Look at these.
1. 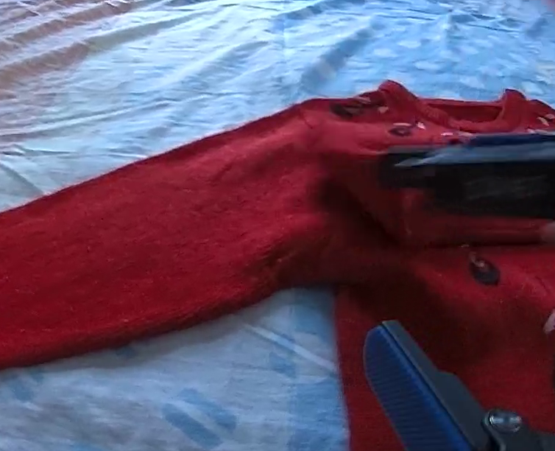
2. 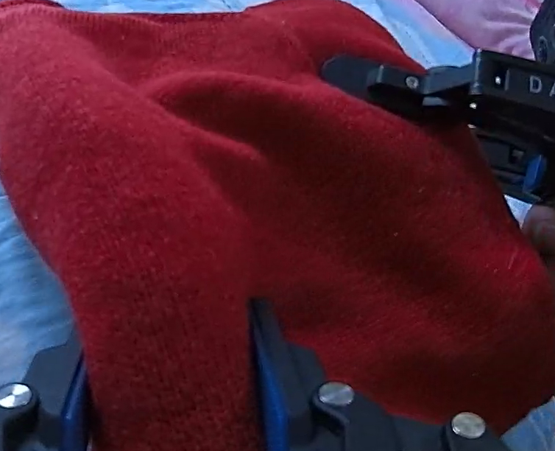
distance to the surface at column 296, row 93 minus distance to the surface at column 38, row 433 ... 8.3 cm.
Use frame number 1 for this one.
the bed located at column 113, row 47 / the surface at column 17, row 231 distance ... 32.3 cm.
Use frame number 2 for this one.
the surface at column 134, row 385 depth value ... 8.3 cm.
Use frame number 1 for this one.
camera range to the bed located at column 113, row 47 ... 47.6 cm.
